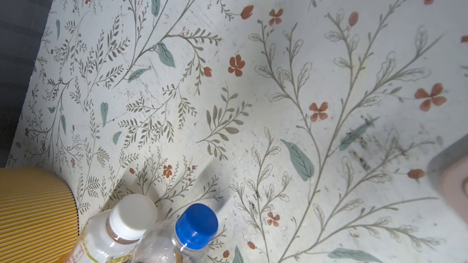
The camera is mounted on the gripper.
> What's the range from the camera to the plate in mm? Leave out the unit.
Can't see any plate.
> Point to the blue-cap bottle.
(195, 225)
